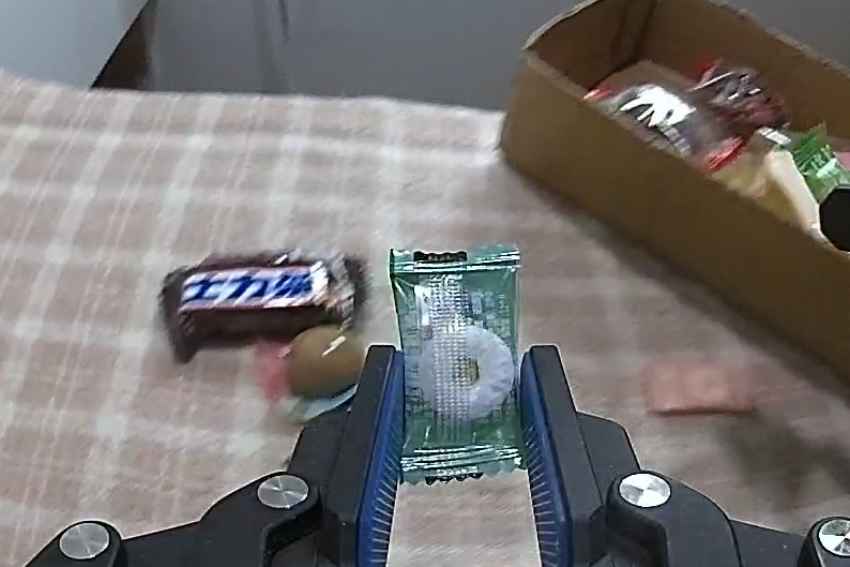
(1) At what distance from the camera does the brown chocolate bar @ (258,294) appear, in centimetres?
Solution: 22.8 centimetres from the camera.
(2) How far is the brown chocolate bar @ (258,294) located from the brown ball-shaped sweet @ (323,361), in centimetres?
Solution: 3.6 centimetres or so.
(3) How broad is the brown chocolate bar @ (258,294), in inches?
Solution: That'd be about 1.2 inches.
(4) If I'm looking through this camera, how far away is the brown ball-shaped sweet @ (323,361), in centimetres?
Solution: Around 21.7 centimetres.
